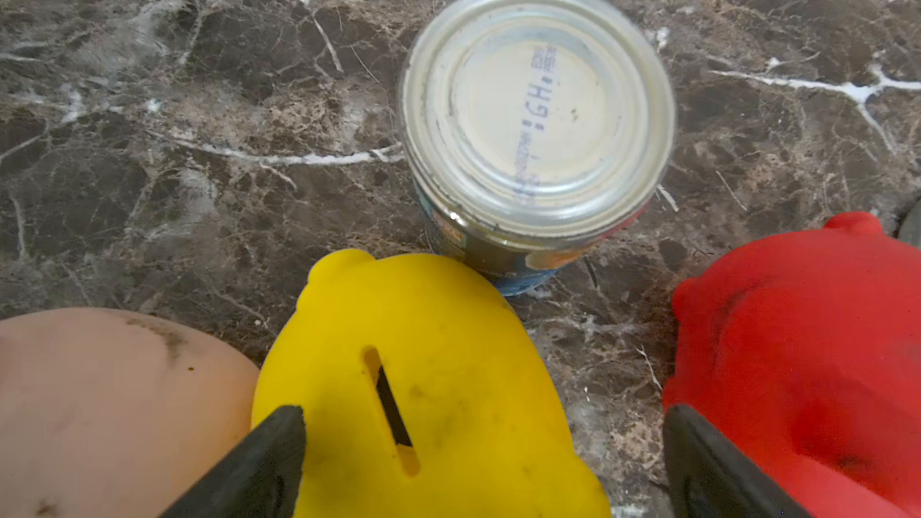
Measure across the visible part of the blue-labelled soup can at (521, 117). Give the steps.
Real span: about 8.1 cm
Opposite edges: (446, 7), (603, 237)
Apparent span = sqrt((603 - 446)^2 + (237 - 7)^2) = 278 px
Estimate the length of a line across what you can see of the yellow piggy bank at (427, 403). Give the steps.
Real span: about 9.2 cm
Opposite edges: (253, 403), (560, 403)
Apparent span = 560 - 253 = 307 px
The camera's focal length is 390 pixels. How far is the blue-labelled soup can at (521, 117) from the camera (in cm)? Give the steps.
Distance from the camera = focal length * real span / apparent span = 390 * 8.1 / 278 = 11.4 cm
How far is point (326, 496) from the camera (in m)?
0.095
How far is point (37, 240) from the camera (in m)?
0.202
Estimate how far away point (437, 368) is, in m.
0.106
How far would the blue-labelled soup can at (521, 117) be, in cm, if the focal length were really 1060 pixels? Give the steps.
Distance from the camera = focal length * real span / apparent span = 1060 * 8.1 / 278 = 30.9 cm
